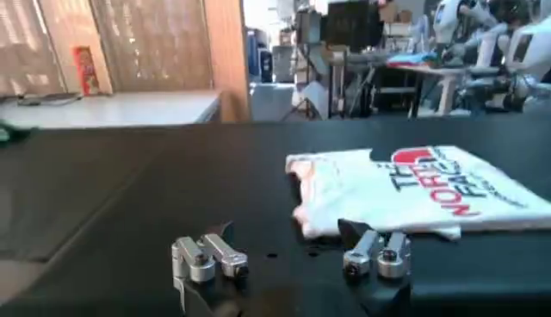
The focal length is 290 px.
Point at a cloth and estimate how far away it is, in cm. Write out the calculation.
Position in the image: (439, 191)
Opposite edges: (300, 192), (533, 192)
Apparent size = 533 - 300 = 233 px
Actual size ≈ 30.1 cm
Distance from the camera = focal length * actual size / apparent size = 290 * 30.1 / 233 = 37.5 cm
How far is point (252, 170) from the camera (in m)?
0.518
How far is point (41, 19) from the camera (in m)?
1.433
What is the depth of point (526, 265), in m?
0.278
